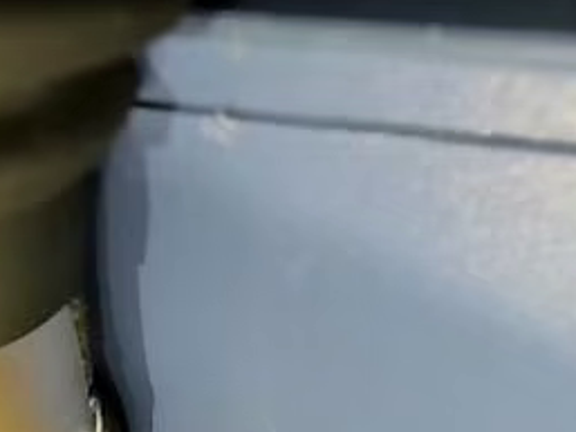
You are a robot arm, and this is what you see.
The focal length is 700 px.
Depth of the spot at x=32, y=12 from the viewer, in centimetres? 6 centimetres
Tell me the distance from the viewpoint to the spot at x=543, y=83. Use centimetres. 6 centimetres
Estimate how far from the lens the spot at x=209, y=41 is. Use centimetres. 7 centimetres
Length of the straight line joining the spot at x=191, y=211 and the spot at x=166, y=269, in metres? 0.01 metres
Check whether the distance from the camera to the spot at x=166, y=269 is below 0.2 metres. yes
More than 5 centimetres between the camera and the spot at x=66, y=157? yes
